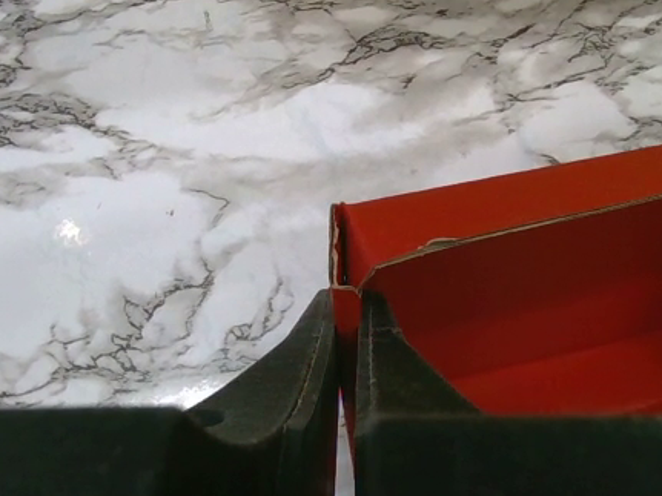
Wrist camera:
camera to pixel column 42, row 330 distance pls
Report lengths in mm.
206 mm
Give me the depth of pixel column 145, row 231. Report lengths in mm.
215 mm
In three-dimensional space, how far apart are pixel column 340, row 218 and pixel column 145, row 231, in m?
0.110 m
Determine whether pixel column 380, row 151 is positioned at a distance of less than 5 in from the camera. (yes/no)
No
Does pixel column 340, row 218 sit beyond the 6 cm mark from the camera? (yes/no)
Yes
